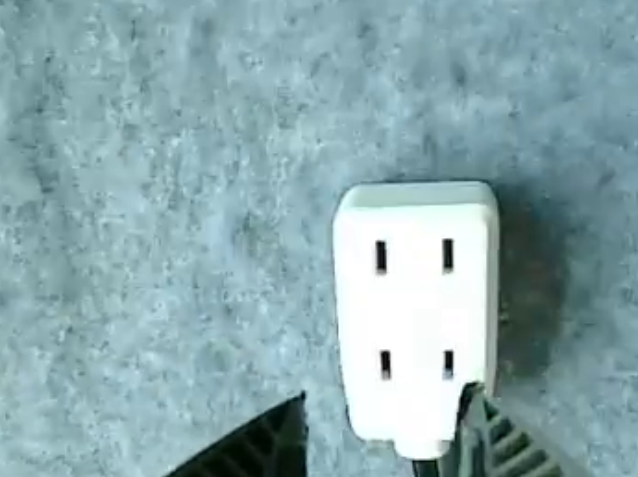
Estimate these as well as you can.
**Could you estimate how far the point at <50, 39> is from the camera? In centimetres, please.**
17.1 cm.

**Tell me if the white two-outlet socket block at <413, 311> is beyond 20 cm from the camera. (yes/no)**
No.

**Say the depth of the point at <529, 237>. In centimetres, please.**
16.2 cm.

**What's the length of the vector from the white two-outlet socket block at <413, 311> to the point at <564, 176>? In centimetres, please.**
4.0 cm.

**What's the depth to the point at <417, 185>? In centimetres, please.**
15.3 cm.

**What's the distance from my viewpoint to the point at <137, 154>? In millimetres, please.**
173 mm.

